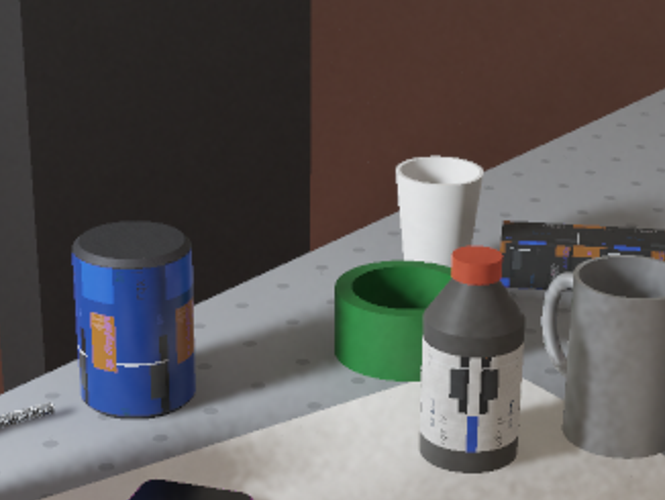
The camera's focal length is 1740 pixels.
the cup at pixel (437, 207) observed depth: 1.28 m
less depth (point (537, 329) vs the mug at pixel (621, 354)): the mug at pixel (621, 354)
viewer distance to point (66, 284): 2.23 m
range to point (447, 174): 1.33 m
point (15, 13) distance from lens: 2.08 m
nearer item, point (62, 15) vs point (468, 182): point (468, 182)
